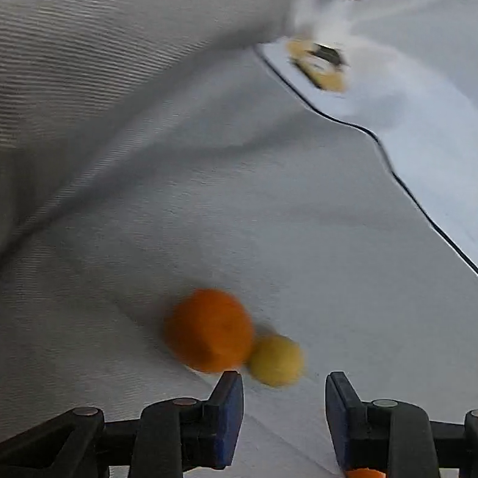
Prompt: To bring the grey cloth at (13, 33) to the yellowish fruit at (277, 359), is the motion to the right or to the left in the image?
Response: right

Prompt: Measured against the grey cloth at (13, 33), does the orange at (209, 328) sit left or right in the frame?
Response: right

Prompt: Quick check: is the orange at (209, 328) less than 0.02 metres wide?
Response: No

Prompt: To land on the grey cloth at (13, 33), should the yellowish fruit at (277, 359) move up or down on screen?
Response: up

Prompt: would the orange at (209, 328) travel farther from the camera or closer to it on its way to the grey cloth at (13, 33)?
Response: closer

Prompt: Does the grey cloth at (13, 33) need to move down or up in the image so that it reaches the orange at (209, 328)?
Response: down

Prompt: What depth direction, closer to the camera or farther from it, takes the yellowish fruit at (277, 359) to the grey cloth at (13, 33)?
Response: closer

